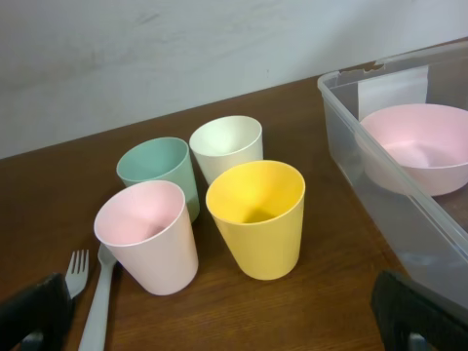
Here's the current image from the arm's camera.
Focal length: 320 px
Which object is farther from the gripper's fingertips in 3D space, the container @ (459, 234) or the pink bowl @ (437, 137)?
a) the pink bowl
b) the container
Answer:
a)
To bring the pink bowl @ (437, 137) to the pale green cup @ (158, 161), should the robot move it toward the left or the right side of the image?
a) right
b) left
Answer:
b)
If a person carried the pale green cup @ (158, 161) to the container @ (459, 234), would they be moving it farther from the camera or closer to the camera?
a) closer
b) farther
Answer:
a)
Relative to the photo, should the pale green cup @ (158, 161) be pushed down or up so it arrives at the container @ (459, 234)?
a) up
b) down
Answer:
b)
